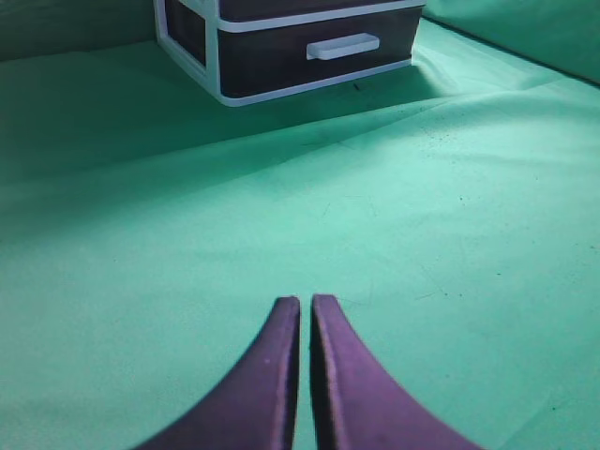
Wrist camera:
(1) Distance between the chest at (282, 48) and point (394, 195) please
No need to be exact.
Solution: That's roughly 25 cm.
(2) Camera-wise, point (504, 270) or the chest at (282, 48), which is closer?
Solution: That would be point (504, 270).
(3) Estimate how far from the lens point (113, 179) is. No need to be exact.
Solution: 45 cm, roughly.
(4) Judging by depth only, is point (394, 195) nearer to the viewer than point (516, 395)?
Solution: No
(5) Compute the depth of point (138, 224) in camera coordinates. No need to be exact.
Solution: Maybe 41 cm.
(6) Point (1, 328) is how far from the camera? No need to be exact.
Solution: It's about 32 cm away.
